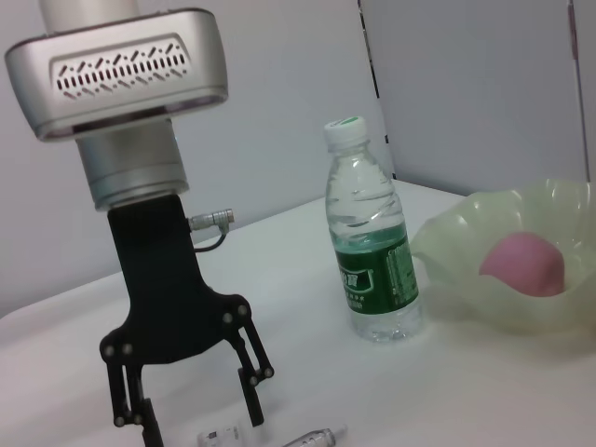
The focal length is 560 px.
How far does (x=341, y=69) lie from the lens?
33.87 inches

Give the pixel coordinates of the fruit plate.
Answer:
[466,279]

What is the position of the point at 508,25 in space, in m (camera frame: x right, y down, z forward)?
(0.208, -0.203, 0.579)

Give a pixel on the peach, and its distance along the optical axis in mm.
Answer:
(526, 264), 433 mm

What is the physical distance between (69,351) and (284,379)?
0.270 metres

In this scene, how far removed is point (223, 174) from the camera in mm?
840

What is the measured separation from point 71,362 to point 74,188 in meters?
0.296

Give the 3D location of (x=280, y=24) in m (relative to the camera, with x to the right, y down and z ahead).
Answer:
(-0.034, -0.287, 0.813)

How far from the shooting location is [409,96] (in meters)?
0.804

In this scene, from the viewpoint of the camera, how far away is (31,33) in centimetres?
70.8

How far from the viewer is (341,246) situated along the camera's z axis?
0.436m

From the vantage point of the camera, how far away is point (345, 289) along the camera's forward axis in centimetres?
45.8

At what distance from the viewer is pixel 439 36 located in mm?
694

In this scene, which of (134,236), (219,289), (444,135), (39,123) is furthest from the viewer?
(444,135)

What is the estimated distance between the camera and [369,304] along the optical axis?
44.1 centimetres

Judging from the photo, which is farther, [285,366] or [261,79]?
[261,79]

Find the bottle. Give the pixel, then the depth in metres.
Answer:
[373,251], 0.425 metres

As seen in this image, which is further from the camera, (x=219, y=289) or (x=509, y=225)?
(x=219, y=289)

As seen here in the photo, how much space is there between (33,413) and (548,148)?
0.548m

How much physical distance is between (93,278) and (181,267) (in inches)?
21.09
